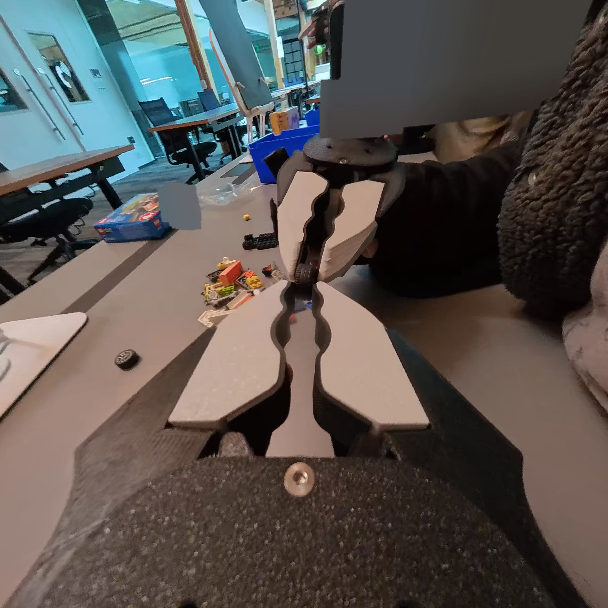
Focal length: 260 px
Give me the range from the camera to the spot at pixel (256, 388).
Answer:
7.1 cm
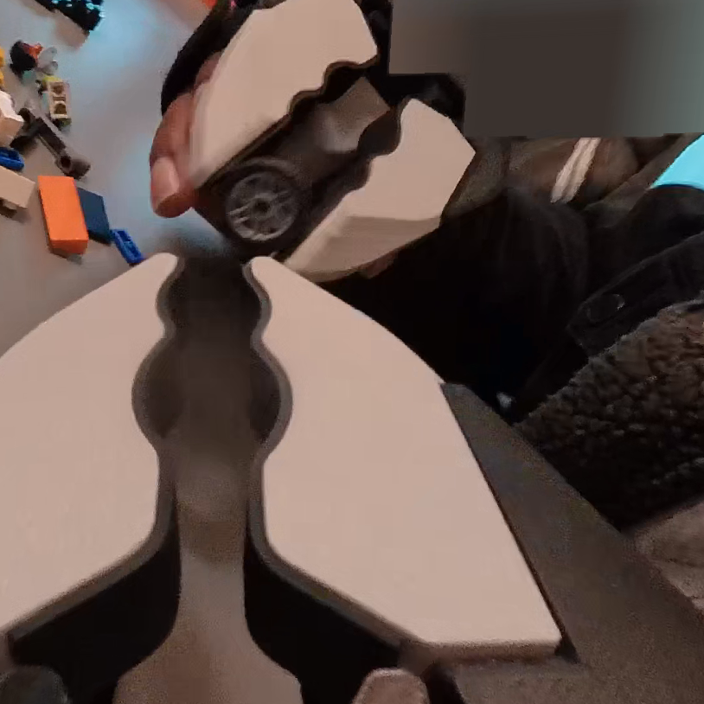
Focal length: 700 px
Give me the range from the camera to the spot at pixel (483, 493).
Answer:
8.4 cm
